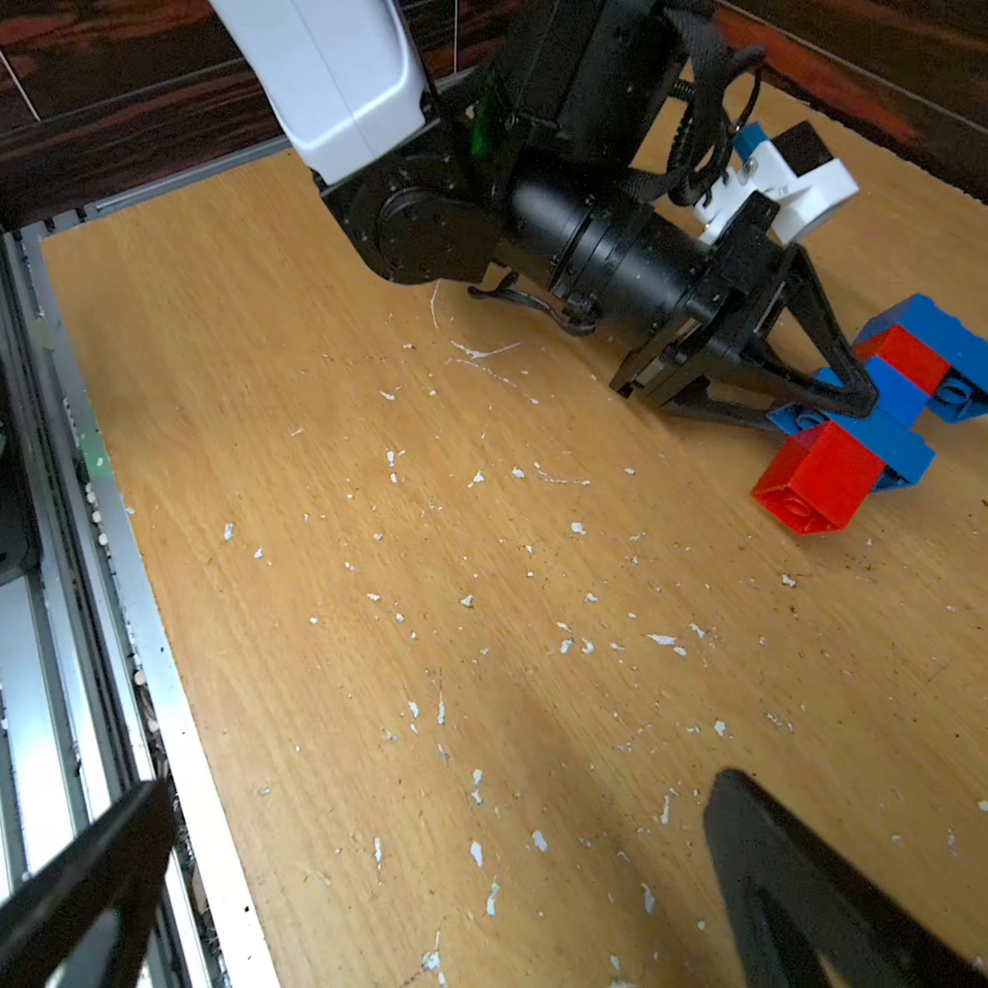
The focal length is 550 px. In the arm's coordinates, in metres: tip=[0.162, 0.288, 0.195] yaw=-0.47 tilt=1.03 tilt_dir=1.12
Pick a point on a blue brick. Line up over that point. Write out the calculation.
Blue brick: at (984, 382)
Spot straight below the gripper: (442, 847)
Error right in the image ≈ 0.265 m
Error up in the image ≈ 0.180 m
Image right, in the arm's axes = (cos(yaw), sin(yaw)) = (cos(-0.47), sin(-0.47)) = (0.892, -0.453)
Image up, in the arm's axes = (-sin(yaw), cos(yaw)) = (0.453, 0.892)
Move = error right * image right + error up * image up = 0.265 * (0.892, -0.453) + 0.180 * (0.453, 0.892) = (0.318, 0.041) m
New position = tip + move = (0.162, 0.288) + (0.318, 0.041) = (0.480, 0.329) m
Distance to move = sqrt(0.318^2 + 0.041^2) = 0.321 m
Lined up to begin with (within 0.02 m)? 0.321 >= 0.02, so no
